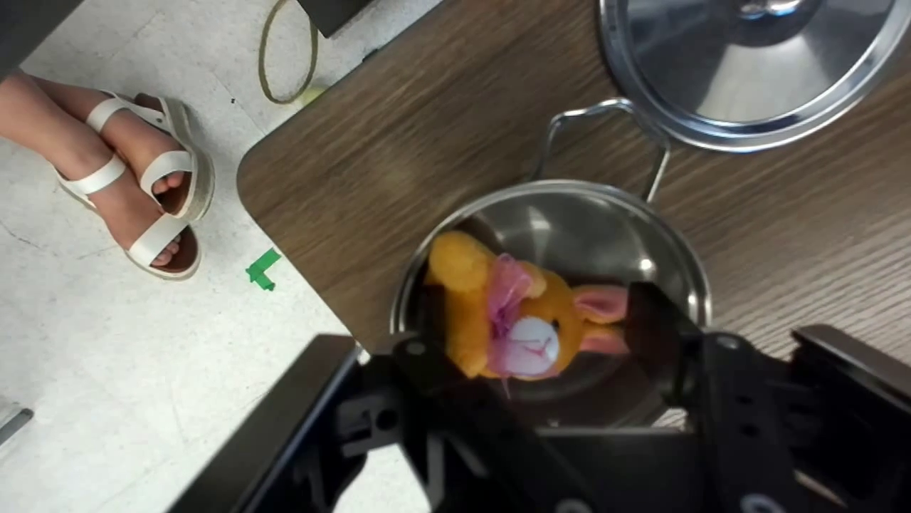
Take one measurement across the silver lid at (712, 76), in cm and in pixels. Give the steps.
Physical size ≈ 7.7 cm
Edge pixels: (613, 76), (878, 76)
Size in the image = 878 - 613 = 265 px
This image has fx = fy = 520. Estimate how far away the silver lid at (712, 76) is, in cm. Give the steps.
Depth = focal length · physical size / size in the image = 520 · 7.7 / 265 = 15.1 cm
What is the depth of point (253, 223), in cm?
91.2
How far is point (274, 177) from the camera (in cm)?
17.4
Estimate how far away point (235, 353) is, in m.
1.00
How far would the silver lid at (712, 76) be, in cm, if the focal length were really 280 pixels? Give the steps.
Depth = focal length · physical size / size in the image = 280 · 7.7 / 265 = 8.1 cm
